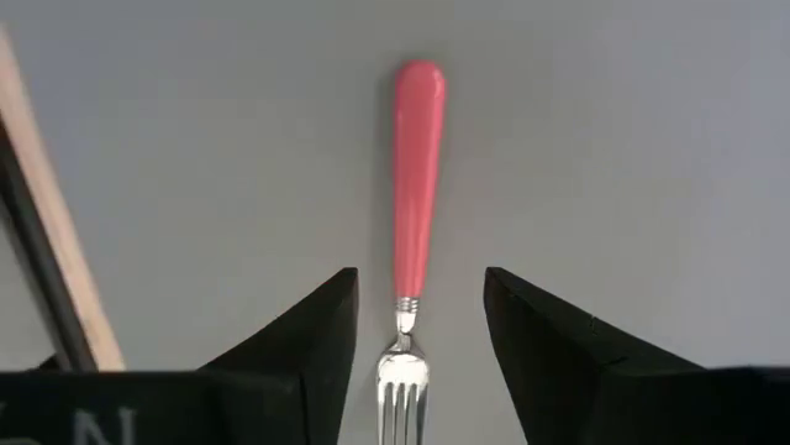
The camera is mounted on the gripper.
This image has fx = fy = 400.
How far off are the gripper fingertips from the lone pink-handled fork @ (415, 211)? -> roughly 62mm
